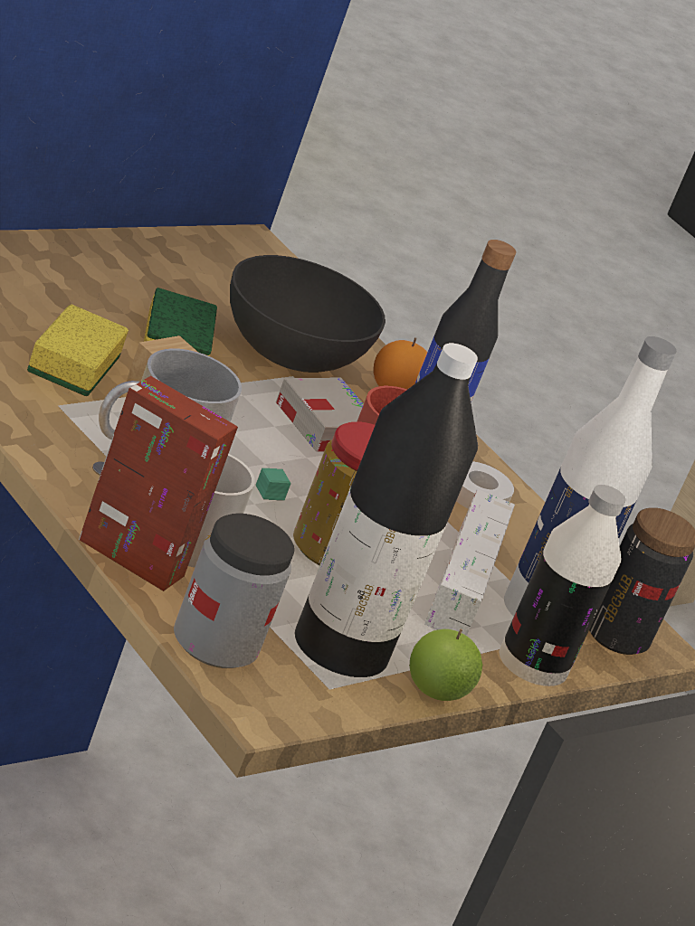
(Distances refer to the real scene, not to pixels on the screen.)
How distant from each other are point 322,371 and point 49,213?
35.2 cm

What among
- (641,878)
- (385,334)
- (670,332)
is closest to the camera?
(641,878)

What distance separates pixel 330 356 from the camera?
8.522ft

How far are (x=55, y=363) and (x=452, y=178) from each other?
2905mm

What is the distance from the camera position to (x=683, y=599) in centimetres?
411.1

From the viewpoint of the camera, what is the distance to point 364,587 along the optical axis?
2.169 metres

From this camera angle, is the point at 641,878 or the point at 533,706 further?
the point at 533,706

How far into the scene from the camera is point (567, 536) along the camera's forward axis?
2.244m

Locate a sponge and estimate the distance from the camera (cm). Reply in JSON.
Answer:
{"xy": [181, 319], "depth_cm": 260.6}

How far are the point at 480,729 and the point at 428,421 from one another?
32.0cm

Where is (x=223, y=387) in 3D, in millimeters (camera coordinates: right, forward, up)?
(-117, 2409, 72)

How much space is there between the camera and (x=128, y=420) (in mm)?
2188

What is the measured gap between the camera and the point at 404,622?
7.282ft

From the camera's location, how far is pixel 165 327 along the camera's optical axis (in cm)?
258.1

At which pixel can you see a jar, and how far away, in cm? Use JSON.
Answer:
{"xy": [644, 581], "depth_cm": 234.4}

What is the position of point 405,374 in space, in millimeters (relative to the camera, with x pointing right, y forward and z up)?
(60, 2634, 91)

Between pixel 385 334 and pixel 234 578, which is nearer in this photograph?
pixel 234 578

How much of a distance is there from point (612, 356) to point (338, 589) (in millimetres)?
2699

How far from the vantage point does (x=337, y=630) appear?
2.195 m
